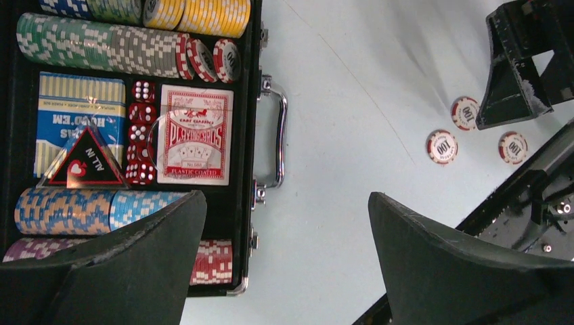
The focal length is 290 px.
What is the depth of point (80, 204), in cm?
23.6
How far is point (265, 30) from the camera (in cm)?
27.6
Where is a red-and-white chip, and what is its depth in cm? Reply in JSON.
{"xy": [441, 142], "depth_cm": 34.7}
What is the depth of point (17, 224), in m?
0.227
